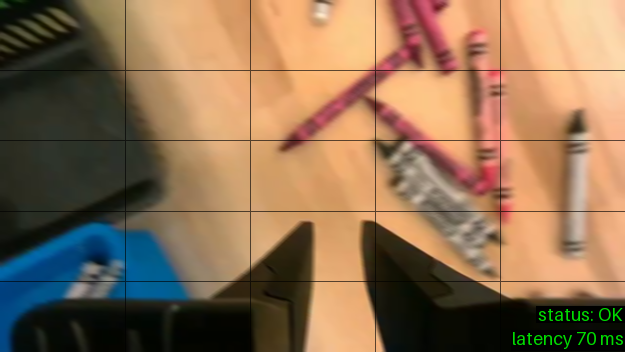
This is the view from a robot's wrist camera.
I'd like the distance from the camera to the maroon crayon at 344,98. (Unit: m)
0.178m.
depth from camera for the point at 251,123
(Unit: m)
0.179m.
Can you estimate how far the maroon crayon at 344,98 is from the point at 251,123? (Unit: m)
0.054m.
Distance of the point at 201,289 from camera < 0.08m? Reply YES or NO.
NO.
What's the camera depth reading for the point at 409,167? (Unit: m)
0.180m.
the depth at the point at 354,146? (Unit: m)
0.184m.
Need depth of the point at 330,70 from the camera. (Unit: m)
0.180m.
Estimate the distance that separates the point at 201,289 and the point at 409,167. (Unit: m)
0.138m.
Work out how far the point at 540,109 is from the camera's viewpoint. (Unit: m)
0.192m.
